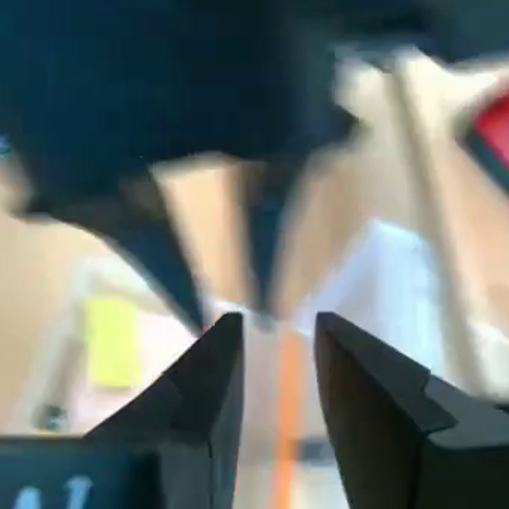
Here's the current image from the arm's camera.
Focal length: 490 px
Prompt: Give a pixel on the small yellow block, and its distance along the optical axis in millimeters.
Response: [113, 340], 263 mm

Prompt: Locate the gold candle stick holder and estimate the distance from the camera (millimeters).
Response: I don't see the gold candle stick holder anywhere in the frame.

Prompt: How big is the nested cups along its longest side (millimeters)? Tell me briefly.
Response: This photo doesn't show any nested cups.

